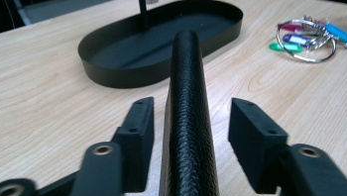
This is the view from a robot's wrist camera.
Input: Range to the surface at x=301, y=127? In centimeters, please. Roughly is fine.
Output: 22 centimeters
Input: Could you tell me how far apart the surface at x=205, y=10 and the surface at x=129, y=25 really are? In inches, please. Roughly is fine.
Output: 7 inches
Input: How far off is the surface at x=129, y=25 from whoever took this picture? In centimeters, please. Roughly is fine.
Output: 39 centimeters
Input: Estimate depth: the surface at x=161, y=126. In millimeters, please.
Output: 226 millimeters
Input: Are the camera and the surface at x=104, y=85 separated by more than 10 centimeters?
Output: yes
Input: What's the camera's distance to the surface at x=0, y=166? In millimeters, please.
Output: 194 millimeters
